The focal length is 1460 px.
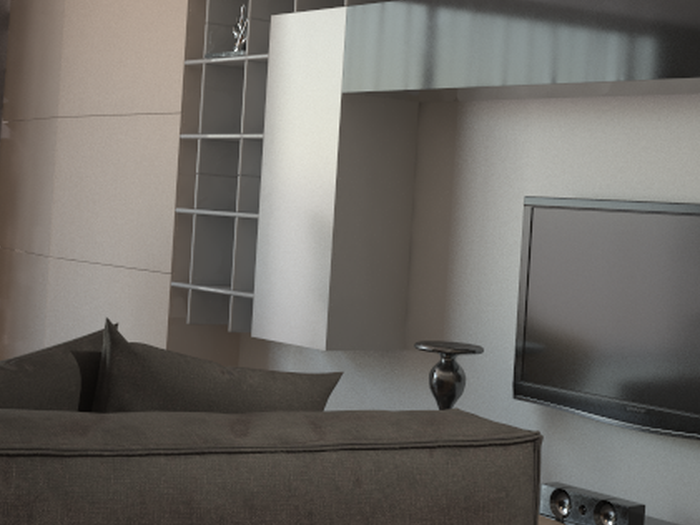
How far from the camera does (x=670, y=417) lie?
4.47m

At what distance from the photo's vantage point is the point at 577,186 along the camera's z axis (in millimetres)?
4985

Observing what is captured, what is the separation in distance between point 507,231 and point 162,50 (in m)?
2.01

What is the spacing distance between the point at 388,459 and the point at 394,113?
11.2 ft

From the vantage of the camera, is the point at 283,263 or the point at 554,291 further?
the point at 283,263

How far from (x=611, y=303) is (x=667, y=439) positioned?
0.46 metres

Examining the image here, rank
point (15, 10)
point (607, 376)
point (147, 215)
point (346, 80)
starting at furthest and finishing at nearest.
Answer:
point (15, 10)
point (147, 215)
point (346, 80)
point (607, 376)

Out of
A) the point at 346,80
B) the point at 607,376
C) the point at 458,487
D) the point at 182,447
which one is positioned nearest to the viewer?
the point at 182,447

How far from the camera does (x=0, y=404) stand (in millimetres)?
2298

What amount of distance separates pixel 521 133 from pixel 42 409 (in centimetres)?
313

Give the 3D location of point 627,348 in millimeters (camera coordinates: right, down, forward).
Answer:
(869, 267, 4618)

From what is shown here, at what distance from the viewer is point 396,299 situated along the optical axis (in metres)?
5.64

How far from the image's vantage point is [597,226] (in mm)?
4729

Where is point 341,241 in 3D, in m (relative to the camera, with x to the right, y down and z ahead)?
(-0.03, -0.08, 5.45)

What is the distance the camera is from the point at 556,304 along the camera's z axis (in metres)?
4.86

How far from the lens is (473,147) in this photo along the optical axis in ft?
17.7

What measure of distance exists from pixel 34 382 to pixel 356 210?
3202mm

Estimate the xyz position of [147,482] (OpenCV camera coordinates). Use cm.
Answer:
(-29, 31, 209)

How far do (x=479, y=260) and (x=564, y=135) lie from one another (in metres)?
0.60

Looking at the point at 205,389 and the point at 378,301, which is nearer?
the point at 205,389

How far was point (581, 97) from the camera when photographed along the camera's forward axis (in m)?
4.98

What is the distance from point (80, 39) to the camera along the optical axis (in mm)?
7044

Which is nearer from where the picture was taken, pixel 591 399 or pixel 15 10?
pixel 591 399
